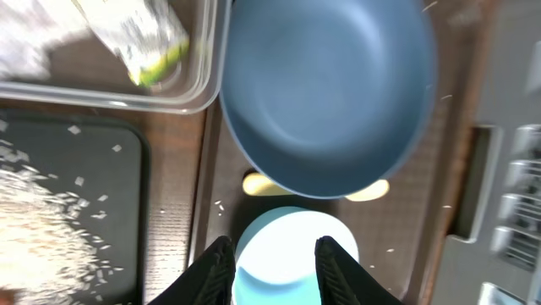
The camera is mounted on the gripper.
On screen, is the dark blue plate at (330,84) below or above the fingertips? Above
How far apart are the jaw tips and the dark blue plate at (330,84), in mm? Roughly 215mm
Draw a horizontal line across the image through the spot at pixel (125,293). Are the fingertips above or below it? Above
